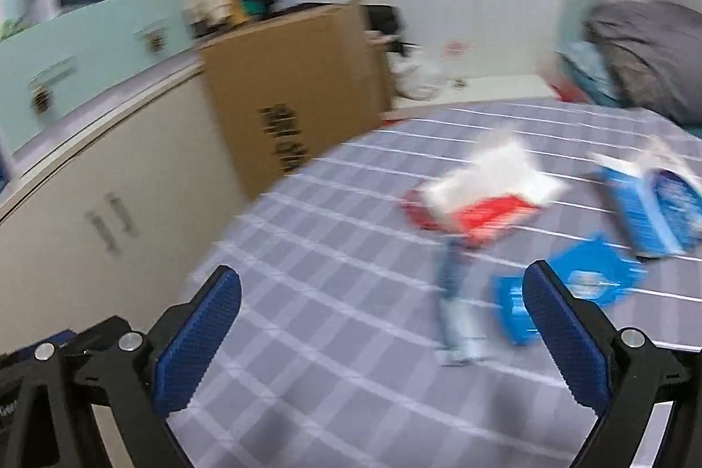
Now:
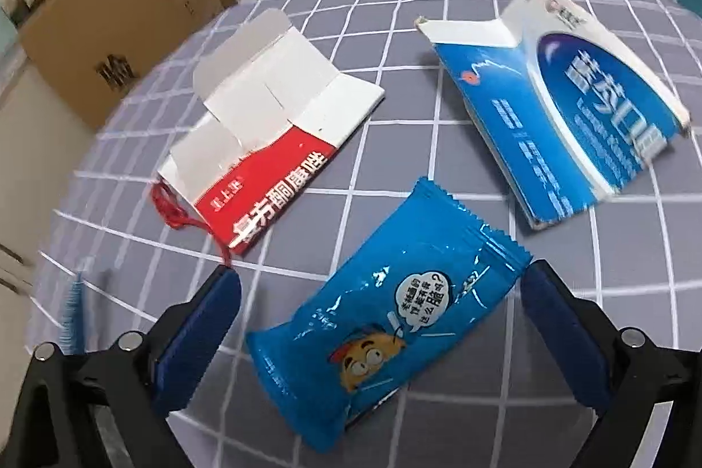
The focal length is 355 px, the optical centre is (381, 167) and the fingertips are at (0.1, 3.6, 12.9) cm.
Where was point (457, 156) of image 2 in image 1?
[603, 226]
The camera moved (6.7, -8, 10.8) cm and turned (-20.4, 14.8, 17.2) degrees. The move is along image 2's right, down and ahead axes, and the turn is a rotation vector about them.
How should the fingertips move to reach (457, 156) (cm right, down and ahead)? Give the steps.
Match in image 1: (603, 226)
Lens distortion: large, but it has little effect on this depth
Without the rotation = (603, 226) rotated by (20.4, -14.8, -17.2) degrees = (485, 50)
Shift in y = 50 − 156 = -106 px
Pixels from centre = 50 − 167 = -117 px
Depth = (focal length × move down − pixels from centre × move ahead) / shift = (355 × (-8) − (-117) × 10.8) / (-106) = (-2840 − (-1263.6)) / (-106) = -1576.4 / (-106) = 14.9 cm
Right of the camera = (x − centre x) × depth / focal length = (457 − 381) × 14.9 / 355 = 3.2 cm
Down from the camera = (y − centre y) × depth / focal length = (156 − 167) × 14.9 / 355 = -0.5 cm
From the fingertips = (right, down, depth) − fingertips = (3.2, -0.5, 14.9) − (0.1, 3.6, 12.9) = (3.1, -4.1, 2.0) cm
Between the fingers? no
